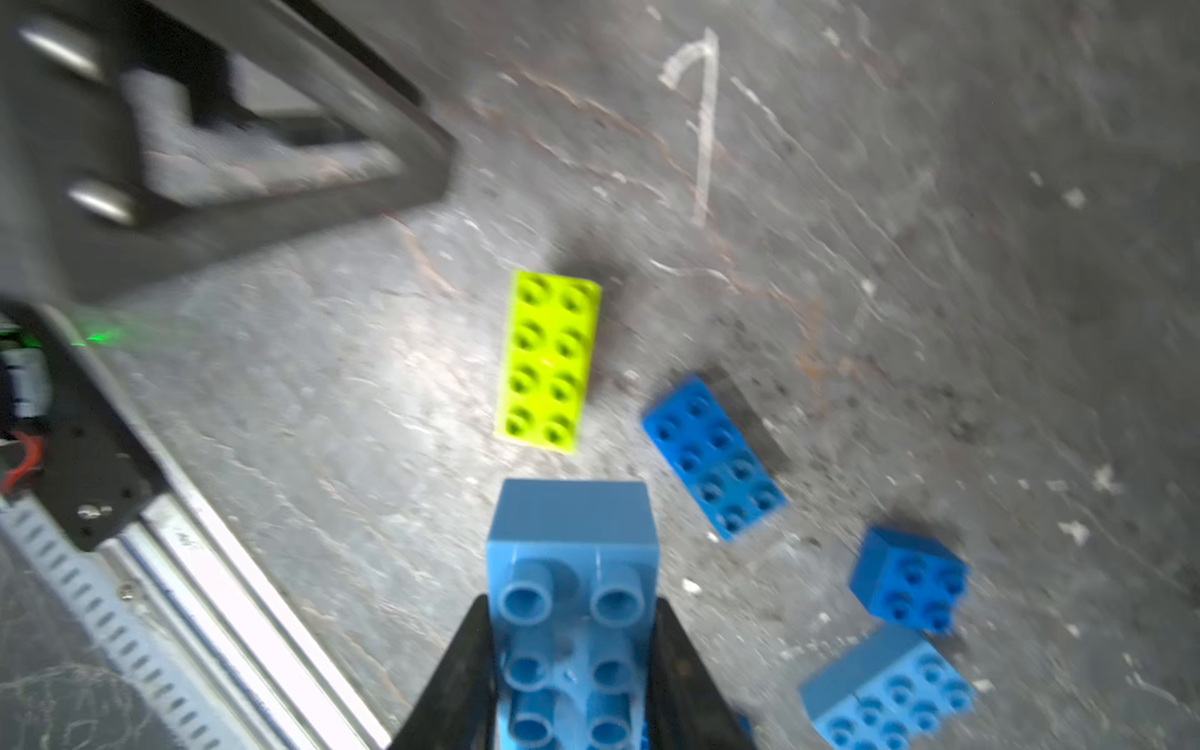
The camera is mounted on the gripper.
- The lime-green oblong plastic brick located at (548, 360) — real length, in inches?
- 2.5 in, roughly.
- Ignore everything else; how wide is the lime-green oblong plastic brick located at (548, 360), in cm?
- I'd estimate 3.4 cm.
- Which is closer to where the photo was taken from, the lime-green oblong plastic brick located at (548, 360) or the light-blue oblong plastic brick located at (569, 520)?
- Closer: the light-blue oblong plastic brick
